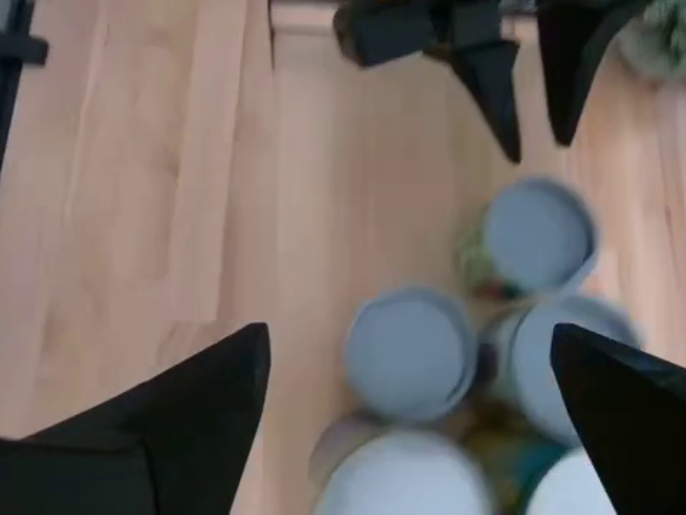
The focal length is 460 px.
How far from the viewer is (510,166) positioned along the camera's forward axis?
0.306 metres

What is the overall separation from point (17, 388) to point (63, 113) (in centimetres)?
24.3

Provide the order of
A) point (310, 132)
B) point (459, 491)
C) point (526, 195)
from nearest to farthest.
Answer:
point (459, 491) < point (526, 195) < point (310, 132)

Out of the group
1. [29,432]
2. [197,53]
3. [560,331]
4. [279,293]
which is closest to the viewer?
[560,331]

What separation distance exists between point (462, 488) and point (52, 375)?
356 mm

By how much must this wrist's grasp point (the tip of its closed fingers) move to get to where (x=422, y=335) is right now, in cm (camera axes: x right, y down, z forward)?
(2.1, 1.8, 11.4)

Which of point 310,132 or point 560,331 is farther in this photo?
point 310,132

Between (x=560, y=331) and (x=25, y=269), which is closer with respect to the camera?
(x=560, y=331)

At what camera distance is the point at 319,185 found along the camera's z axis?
0.950 ft

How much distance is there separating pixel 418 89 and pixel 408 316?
0.556 feet

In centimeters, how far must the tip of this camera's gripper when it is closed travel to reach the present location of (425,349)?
11.8

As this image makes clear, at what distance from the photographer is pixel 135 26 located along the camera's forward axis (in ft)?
1.534

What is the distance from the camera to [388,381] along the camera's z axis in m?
0.215

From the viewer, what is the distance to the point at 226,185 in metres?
0.438

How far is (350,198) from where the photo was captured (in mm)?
290

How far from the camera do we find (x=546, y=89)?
25.4cm

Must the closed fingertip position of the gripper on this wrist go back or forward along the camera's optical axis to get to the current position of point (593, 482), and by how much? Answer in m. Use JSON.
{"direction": "forward", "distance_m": 0.059}

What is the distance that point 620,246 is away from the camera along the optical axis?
18.19 inches

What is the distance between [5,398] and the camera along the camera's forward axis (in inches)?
14.94

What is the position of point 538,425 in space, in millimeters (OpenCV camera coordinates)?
(82, 71, 188)

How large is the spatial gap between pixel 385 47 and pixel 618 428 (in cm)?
16.6

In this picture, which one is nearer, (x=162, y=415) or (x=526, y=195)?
(x=162, y=415)

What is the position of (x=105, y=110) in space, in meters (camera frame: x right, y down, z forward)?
(-0.220, -0.137, 0.444)

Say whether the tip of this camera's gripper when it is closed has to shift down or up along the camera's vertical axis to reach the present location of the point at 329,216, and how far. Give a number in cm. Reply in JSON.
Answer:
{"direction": "up", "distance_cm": 4.4}

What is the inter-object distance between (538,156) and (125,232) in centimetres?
34.7

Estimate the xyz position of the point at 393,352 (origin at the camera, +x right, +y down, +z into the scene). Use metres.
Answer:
(0.025, 0.045, 0.219)

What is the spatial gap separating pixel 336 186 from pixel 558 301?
0.148 m
